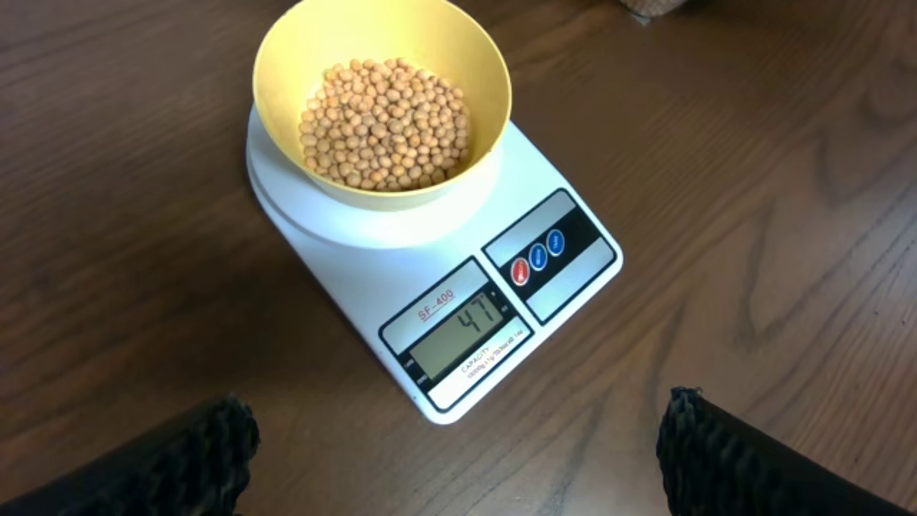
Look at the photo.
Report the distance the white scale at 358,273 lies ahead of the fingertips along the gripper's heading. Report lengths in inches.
5.9 inches.
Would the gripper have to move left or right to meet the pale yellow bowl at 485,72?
Right.
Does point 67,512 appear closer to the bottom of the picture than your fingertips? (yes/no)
Yes.
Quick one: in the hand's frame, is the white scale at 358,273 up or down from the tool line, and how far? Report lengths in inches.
Down 1.7 inches.
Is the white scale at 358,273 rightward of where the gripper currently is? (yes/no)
No.
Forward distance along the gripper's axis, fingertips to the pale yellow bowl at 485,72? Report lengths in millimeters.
195 millimeters.
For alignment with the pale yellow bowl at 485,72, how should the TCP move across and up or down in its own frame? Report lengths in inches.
Right 0.5 inches and up 2.1 inches.
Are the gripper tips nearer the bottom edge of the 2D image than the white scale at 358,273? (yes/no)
Yes.
